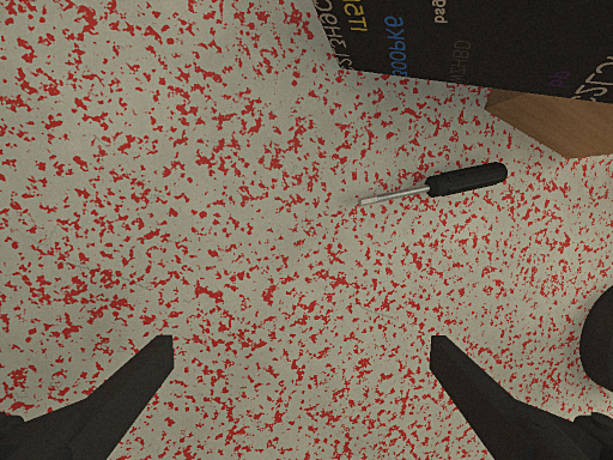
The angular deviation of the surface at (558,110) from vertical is 0 deg.
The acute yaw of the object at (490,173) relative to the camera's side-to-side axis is 11 deg.
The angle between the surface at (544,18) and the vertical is 0 deg.
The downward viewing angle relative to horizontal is 76 deg.
